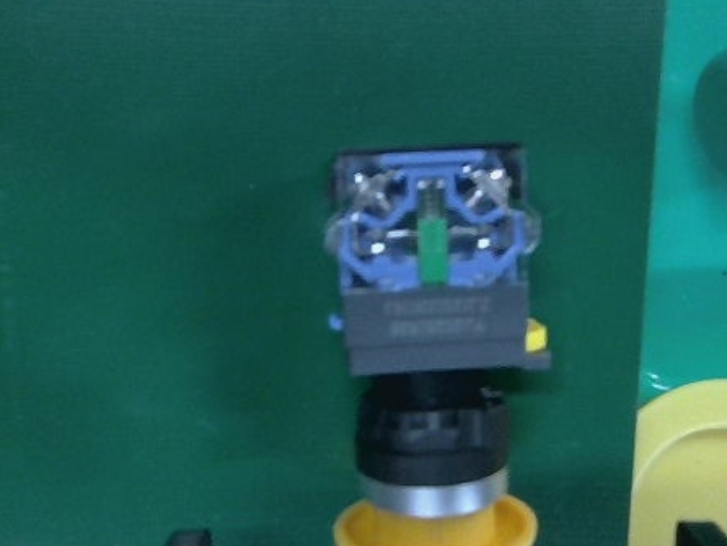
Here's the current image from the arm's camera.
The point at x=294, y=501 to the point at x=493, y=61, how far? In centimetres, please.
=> 9.8
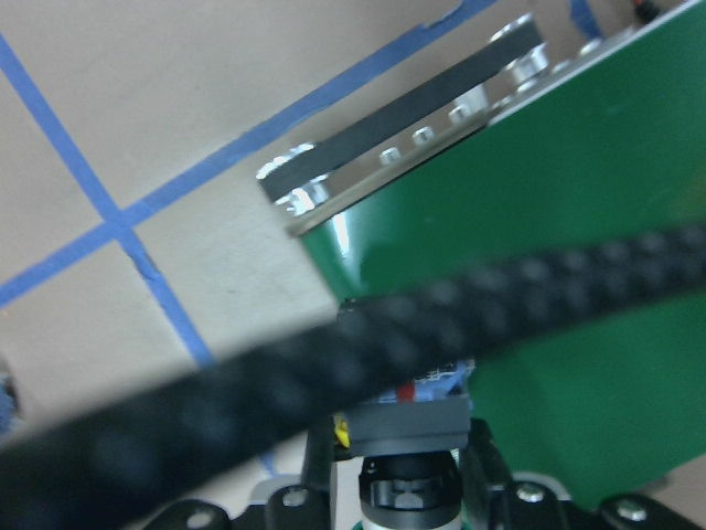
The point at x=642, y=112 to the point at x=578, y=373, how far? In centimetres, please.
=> 9.5
